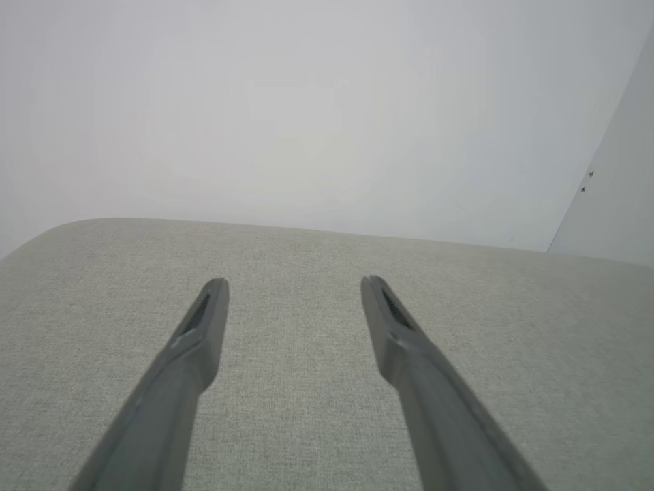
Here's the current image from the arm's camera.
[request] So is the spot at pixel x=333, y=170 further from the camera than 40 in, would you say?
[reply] Nope
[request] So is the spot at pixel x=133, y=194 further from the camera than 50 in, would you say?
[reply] Nope
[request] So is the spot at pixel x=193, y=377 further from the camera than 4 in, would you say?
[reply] Nope
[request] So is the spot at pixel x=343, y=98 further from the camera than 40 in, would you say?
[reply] Nope
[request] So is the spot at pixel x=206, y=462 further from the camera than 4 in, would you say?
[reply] Yep
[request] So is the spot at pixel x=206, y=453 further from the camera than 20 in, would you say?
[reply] Nope
